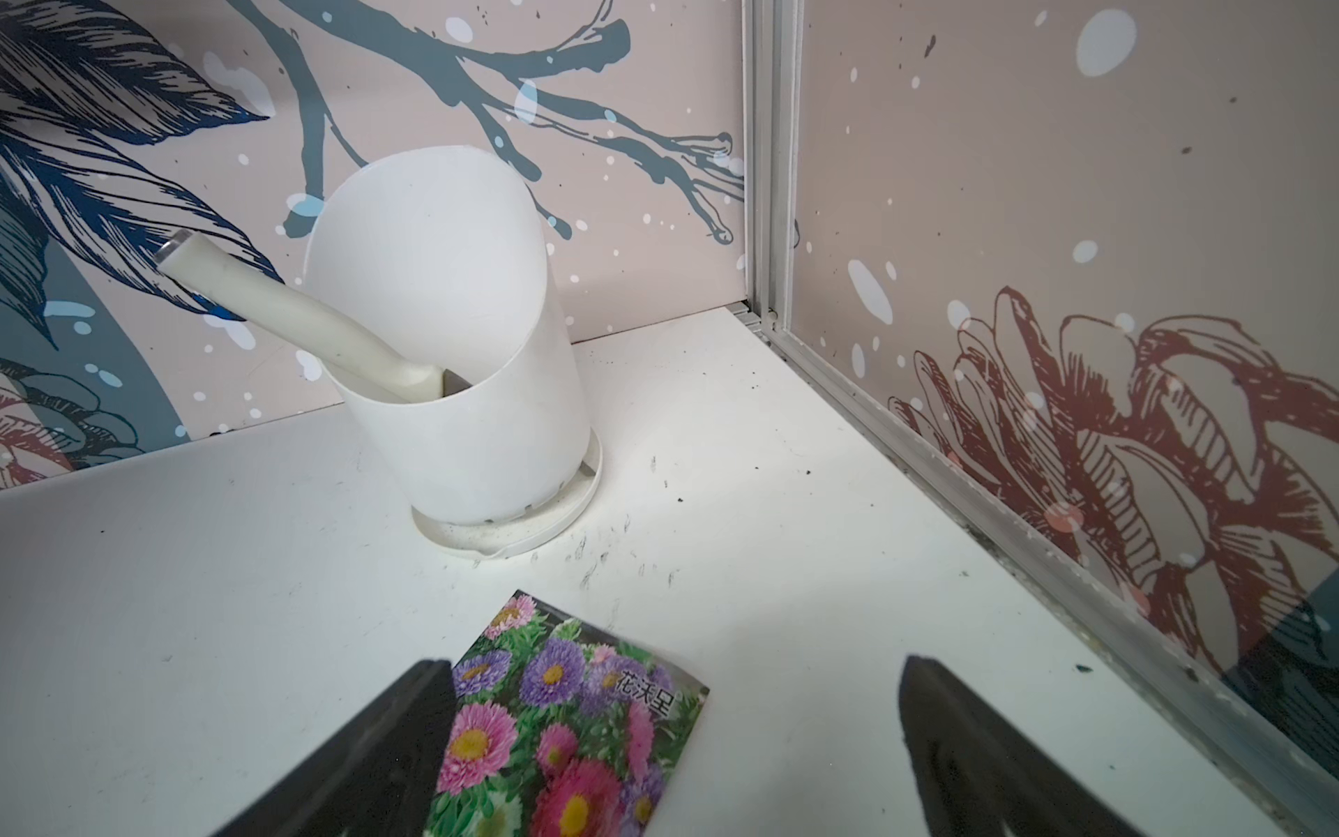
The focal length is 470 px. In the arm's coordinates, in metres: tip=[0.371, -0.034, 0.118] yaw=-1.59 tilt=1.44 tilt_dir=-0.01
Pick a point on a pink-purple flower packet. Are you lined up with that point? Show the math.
Pink-purple flower packet: at (565, 725)
Where the gripper would land, going straight down: below the picture
Error right in the picture ≈ -0.052 m
Error up in the picture ≈ 0.044 m
Picture right, in the arm's axes = (cos(yaw), sin(yaw)) = (cos(-1.59), sin(-1.59)) = (-0.019, -1.000)
Picture up, in the arm's axes = (-sin(yaw), cos(yaw)) = (1.000, -0.019)
Move = error right × picture right + error up × picture up = -0.052 × (-0.019, -1.000) + 0.044 × (1.000, -0.019) = (0.045, 0.051) m
Goal = tip + move = (0.371, -0.034) + (0.045, 0.051) = (0.416, 0.017) m
Distance to move = √(0.045² + 0.051²) = 0.068 m
Lined up (within 0.02 m)? 0.068 ≥ 0.02, so no
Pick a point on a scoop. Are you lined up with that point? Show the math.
Scoop: at (310, 321)
Where the gripper would land, going straight down: below the picture
Error right in the picture ≈ -0.155 m
Error up in the picture ≈ 0.134 m
Picture right, in the arm's axes = (cos(yaw), sin(yaw)) = (cos(-1.59), sin(-1.59)) = (-0.019, -1.000)
Picture up, in the arm's axes = (-sin(yaw), cos(yaw)) = (1.000, -0.019)
Move = error right × picture right + error up × picture up = -0.155 × (-0.019, -1.000) + 0.134 × (1.000, -0.019) = (0.137, 0.152) m
Goal = tip + move = (0.371, -0.034) + (0.137, 0.152) = (0.508, 0.118) m
Distance to move = √(0.137² + 0.152²) = 0.205 m
Lined up (within 0.02 m)? 0.205 ≥ 0.02, so no
